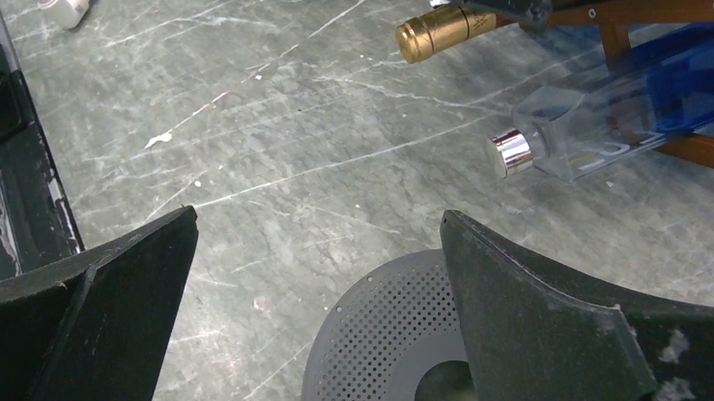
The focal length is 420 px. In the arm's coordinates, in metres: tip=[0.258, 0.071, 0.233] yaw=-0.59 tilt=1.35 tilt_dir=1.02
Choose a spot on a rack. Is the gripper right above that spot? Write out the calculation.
Rack: pixel (699, 4)
Going straight down, the gripper lands at: (369, 298)
Offset right in the image ≈ 0.214 m
Offset up in the image ≈ 0.151 m
Image right, in the arm's axes = (cos(yaw), sin(yaw)) = (cos(-0.59), sin(-0.59)) = (0.831, -0.556)
Image up, in the arm's axes = (-sin(yaw), cos(yaw)) = (0.556, 0.831)
Move = offset right × image right + offset up × image up = 0.214 × (0.831, -0.556) + 0.151 × (0.556, 0.831) = (0.262, 0.006) m
Target = tip + move = (0.258, 0.071) + (0.262, 0.006) = (0.520, 0.077) m
Distance to move = √(0.262² + 0.006²) = 0.262 m
Lined up (within 0.02 m)? 0.262 ≥ 0.02, so no
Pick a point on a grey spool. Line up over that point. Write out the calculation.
Grey spool: pixel (388, 335)
Going straight down, the gripper lands at: (369, 298)
Offset right in the image ≈ 0.011 m
Offset up in the image ≈ -0.024 m
Image right, in the arm's axes = (cos(yaw), sin(yaw)) = (cos(-0.59), sin(-0.59)) = (0.831, -0.556)
Image up, in the arm's axes = (-sin(yaw), cos(yaw)) = (0.556, 0.831)
Move = offset right × image right + offset up × image up = 0.011 × (0.831, -0.556) + (-0.024) × (0.556, 0.831) = (-0.004, -0.026) m
Target = tip + move = (0.258, 0.071) + (-0.004, -0.026) = (0.254, 0.045) m
Distance to move = √((-0.004)² + (-0.026)²) = 0.026 m
Lined up already (within 0.02 m)? 0.026 ≥ 0.02, so no
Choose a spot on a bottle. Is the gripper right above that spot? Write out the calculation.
Bottle: pixel (615, 110)
Going straight down, the gripper lands at: (369, 298)
Offset right in the image ≈ 0.178 m
Offset up in the image ≈ 0.115 m
Image right, in the arm's axes = (cos(yaw), sin(yaw)) = (cos(-0.59), sin(-0.59)) = (0.831, -0.556)
Image up, in the arm's axes = (-sin(yaw), cos(yaw)) = (0.556, 0.831)
Move = offset right × image right + offset up × image up = 0.178 × (0.831, -0.556) + 0.115 × (0.556, 0.831) = (0.212, -0.003) m
Target = tip + move = (0.258, 0.071) + (0.212, -0.003) = (0.470, 0.068) m
Distance to move = √(0.212² + (-0.003)²) = 0.212 m
Lined up (within 0.02 m)? 0.212 ≥ 0.02, so no
